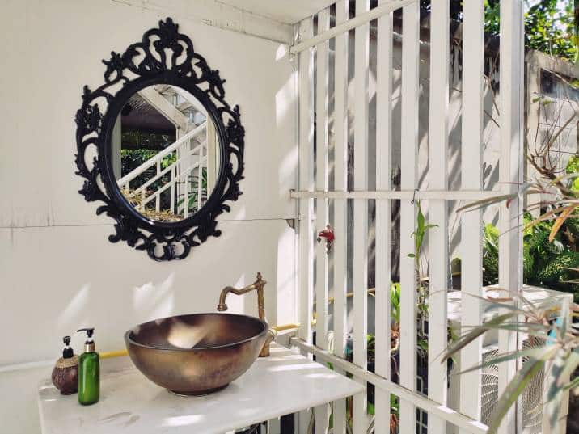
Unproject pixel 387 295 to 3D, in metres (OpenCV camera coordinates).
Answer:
(0.38, 0.30, 1.76)

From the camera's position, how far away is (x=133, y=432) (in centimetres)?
129

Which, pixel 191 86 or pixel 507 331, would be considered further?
pixel 191 86

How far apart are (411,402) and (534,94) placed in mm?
2064

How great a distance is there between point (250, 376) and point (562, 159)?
8.45ft

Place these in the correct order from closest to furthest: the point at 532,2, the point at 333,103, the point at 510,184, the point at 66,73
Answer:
the point at 510,184 < the point at 66,73 < the point at 532,2 < the point at 333,103

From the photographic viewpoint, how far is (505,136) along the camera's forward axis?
52.4 inches

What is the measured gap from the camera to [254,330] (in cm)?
177

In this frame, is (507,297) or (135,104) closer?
(507,297)

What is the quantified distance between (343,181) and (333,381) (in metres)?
0.82

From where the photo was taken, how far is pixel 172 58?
1.97m

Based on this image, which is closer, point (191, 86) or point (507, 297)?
point (507, 297)

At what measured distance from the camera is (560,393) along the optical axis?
64 cm

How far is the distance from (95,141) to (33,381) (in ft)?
3.03

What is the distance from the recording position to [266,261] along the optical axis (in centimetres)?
228

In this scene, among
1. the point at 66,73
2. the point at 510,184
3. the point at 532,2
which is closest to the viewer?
the point at 510,184

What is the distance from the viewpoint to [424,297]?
1759mm

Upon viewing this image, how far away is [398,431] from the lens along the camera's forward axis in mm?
1880

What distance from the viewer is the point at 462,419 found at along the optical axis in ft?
4.70

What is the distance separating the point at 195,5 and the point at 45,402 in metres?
1.66

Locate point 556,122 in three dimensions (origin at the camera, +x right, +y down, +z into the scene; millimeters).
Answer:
(1573, -557, 2719)

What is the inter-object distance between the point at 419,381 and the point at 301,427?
0.63m

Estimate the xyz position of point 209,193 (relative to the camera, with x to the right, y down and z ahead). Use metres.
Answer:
(-0.36, -0.11, 2.07)
